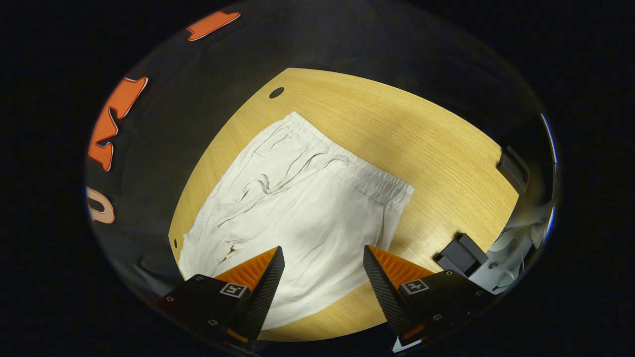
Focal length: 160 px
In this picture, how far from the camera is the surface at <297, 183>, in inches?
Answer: It's roughly 9.7 inches from the lens.
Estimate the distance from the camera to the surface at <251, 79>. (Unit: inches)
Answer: The depth is 15.3 inches.
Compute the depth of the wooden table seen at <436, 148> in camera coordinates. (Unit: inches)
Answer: Its depth is about 7.2 inches.
